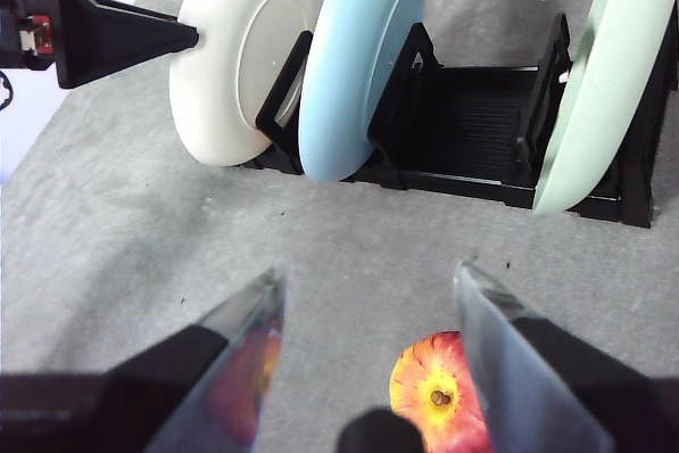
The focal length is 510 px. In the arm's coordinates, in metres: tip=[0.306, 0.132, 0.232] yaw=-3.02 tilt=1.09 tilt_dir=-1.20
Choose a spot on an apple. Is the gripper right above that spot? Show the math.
Apple: pixel (433, 393)
Going straight down, the gripper lands at: (531, 444)
Gap right in the image ≈ -0.036 m
Gap up in the image ≈ 0.016 m
Image right, in the arm's axes = (cos(yaw), sin(yaw)) = (cos(-3.02), sin(-3.02)) = (-0.993, -0.121)
Image up, in the arm's axes = (-sin(yaw), cos(yaw)) = (0.121, -0.993)
Move = gap right × image right + gap up × image up = -0.036 × (-0.993, -0.121) + 0.016 × (0.121, -0.993) = (0.038, -0.012) m
Target = tip + move = (0.306, 0.132) + (0.038, -0.012) = (0.344, 0.120) m
Length of the move = √(0.038² + (-0.012)²) = 0.040 m
Lined up (within 0.02 m)? 0.040 ≥ 0.02, so no
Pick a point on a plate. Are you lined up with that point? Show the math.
Plate: pixel (248, 3)
Going straight down, the gripper lands at: (531, 444)
Gap right in the image ≈ -0.127 m
Gap up in the image ≈ 0.273 m
Image right, in the arm's axes = (cos(yaw), sin(yaw)) = (cos(-3.02), sin(-3.02)) = (-0.993, -0.121)
Image up, in the arm's axes = (-sin(yaw), cos(yaw)) = (0.121, -0.993)
Move = gap right × image right + gap up × image up = -0.127 × (-0.993, -0.121) + 0.273 × (0.121, -0.993) = (0.159, -0.256) m
Target = tip + move = (0.306, 0.132) + (0.159, -0.256) = (0.465, -0.124) m
Length of the move = √(0.159² + (-0.256)²) = 0.301 m
Lined up (within 0.02 m)? 0.301 ≥ 0.02, so no
